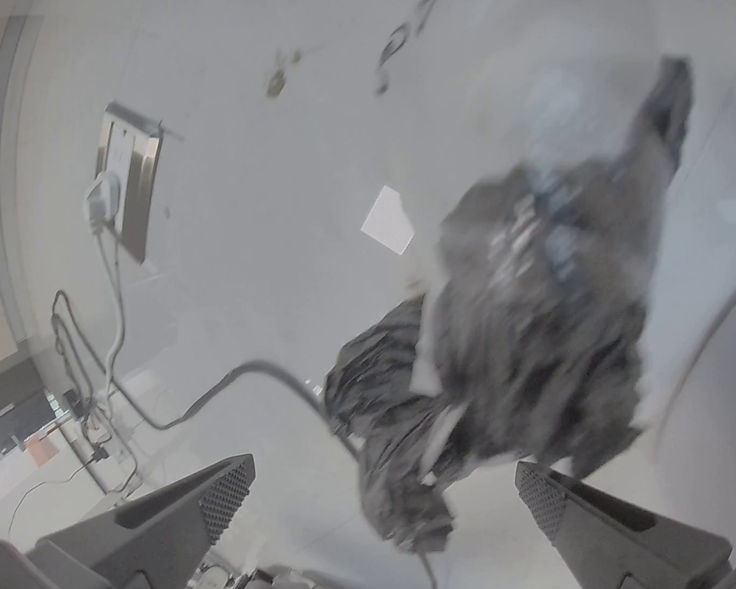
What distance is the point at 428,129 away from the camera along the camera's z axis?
10.6cm

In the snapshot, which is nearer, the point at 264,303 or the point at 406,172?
the point at 406,172

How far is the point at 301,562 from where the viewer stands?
31.3 centimetres

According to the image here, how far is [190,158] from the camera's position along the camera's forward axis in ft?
0.510

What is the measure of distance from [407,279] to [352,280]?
0.092ft

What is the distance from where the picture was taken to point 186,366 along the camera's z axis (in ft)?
0.745

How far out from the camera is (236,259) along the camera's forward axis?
164 millimetres

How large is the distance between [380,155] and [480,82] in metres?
0.052

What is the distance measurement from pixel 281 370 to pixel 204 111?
17.3cm

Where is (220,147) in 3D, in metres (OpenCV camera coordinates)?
(-0.086, -0.088, 0.145)

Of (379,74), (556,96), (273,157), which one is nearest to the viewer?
(556,96)

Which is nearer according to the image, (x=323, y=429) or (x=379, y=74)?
(x=379, y=74)

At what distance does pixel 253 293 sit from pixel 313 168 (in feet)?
0.272

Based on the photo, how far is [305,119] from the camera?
0.403ft

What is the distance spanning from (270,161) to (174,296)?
143 millimetres

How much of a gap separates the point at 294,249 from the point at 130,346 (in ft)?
0.952

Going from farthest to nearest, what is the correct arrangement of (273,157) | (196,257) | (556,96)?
(196,257)
(273,157)
(556,96)

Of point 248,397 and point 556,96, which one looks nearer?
point 556,96

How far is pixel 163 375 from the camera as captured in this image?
25.5 centimetres

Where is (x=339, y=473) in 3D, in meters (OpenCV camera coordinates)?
(-0.024, 0.141, 0.194)

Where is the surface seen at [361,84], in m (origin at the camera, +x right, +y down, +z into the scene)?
(-0.004, -0.094, 0.110)

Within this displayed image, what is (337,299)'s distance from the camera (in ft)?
0.477

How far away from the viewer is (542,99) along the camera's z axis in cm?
8.6
